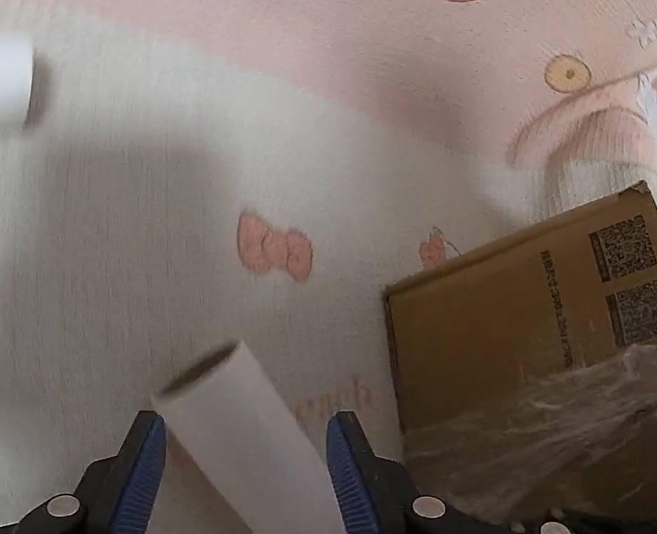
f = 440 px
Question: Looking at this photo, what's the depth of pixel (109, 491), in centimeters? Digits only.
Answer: 7.2

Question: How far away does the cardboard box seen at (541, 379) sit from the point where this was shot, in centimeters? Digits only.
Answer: 21.4

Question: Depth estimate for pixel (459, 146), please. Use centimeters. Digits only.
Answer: 49.3

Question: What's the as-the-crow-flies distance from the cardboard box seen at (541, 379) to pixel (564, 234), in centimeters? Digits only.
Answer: 7.8

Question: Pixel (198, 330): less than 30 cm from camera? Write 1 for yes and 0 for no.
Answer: 1

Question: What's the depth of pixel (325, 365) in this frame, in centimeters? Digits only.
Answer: 24.4

